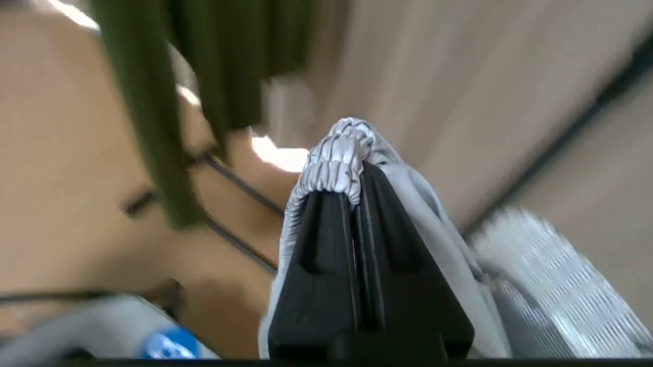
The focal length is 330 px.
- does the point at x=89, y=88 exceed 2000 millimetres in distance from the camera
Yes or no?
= no
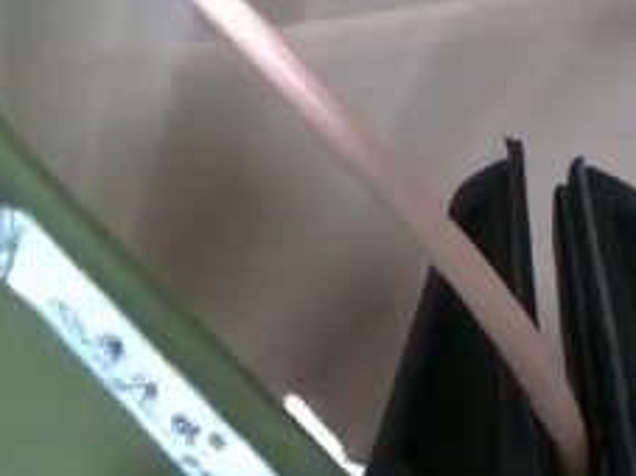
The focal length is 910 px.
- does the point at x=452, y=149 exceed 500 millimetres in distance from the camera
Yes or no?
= yes
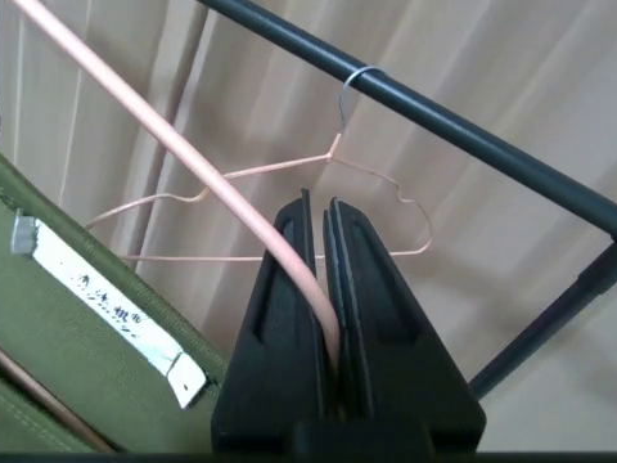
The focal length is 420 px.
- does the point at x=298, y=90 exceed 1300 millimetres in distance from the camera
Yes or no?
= no
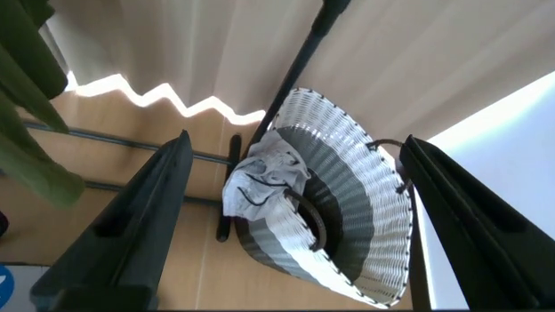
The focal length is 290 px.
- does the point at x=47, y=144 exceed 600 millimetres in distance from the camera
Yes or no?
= yes
